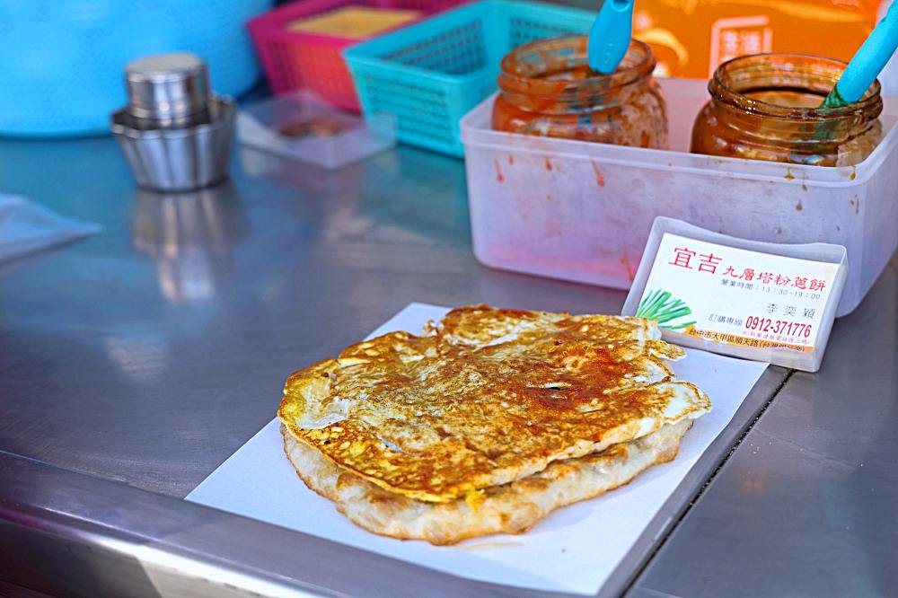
Prompt: How far does the egg pancake @ x=487, y=399 sit from the plastic container @ x=314, y=131? Answer in m.
Response: Somewhere around 0.430 metres.

Prompt: how long the egg pancake @ x=487, y=399 is? Answer in m.
Response: Looks like 0.191 metres.

Prompt: Along the viewing direction, how far away is the white paper sheet @ x=492, y=559? Answer in m.
Response: I'd estimate 0.647 metres.

Prompt: farther from camera: the plastic container @ x=314, y=131 or the glass jar @ x=785, y=113?
Response: The plastic container lies farther out.

Prompt: In terms of distance to the camera, which is greater: the egg pancake @ x=487, y=399 or the stainless steel container @ x=173, y=125?
Response: It would be the stainless steel container.

